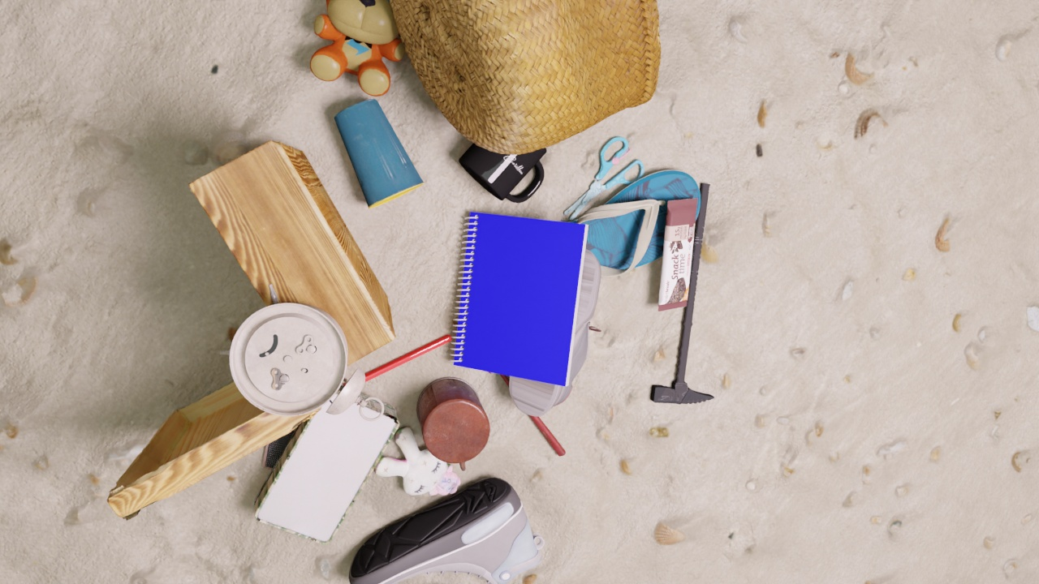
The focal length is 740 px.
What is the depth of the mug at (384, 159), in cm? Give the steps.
Opposite edges: (355, 103), (396, 197)
Physical span parallel to the image plane: about 13.0 cm
Apparent span = sqrt((396 - 355)^2 + (197 - 103)^2) = 103 px
Distance from the camera = focal length * physical span / apparent span = 740 * 13.0 / 103 = 93.4 cm
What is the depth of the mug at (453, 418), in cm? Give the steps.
Opposite edges: (461, 379), (461, 468)
Physical span parallel to the image plane: about 12.0 cm
Apparent span = 468 - 379 = 89 px
Distance from the camera = focal length * physical span / apparent span = 740 * 12.0 / 89 = 99.8 cm
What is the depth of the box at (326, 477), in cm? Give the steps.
Opposite edges: (368, 396), (286, 530)
Physical span parallel to the image plane: about 21.0 cm
Apparent span = sqrt((368 - 286)^2 + (530 - 396)^2) = 157 px
Distance from the camera = focal length * physical span / apparent span = 740 * 21.0 / 157 = 99.0 cm
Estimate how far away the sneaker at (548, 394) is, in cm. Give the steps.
Opposite edges: (600, 265), (513, 402)
Physical span parallel to the image plane: about 22.2 cm
Apparent span = sqrt((600 - 513)^2 + (402 - 265)^2) = 162 px
Distance from the camera = focal length * physical span / apparent span = 740 * 22.2 / 162 = 101.4 cm
